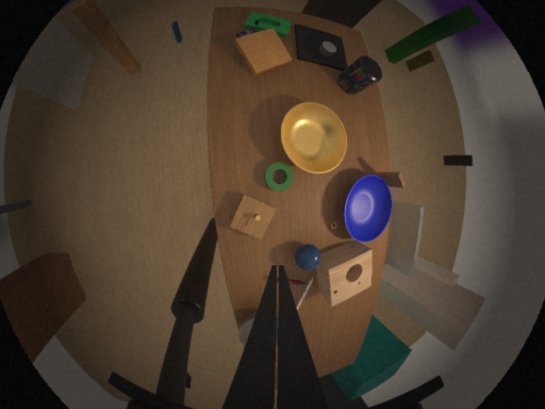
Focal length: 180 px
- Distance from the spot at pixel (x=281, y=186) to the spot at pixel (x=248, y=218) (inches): 3.8 in
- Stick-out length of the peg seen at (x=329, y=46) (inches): 1.0 in
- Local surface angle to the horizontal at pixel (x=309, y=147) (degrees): 0 deg
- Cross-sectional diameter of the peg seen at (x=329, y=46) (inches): 1.7 in
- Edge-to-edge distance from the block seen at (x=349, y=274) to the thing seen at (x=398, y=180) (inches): 6.9 in
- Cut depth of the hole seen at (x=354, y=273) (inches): 1.4 in
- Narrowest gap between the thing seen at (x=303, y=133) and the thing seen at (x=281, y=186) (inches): 0.6 in
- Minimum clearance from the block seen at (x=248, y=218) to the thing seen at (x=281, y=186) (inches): 1.3 in
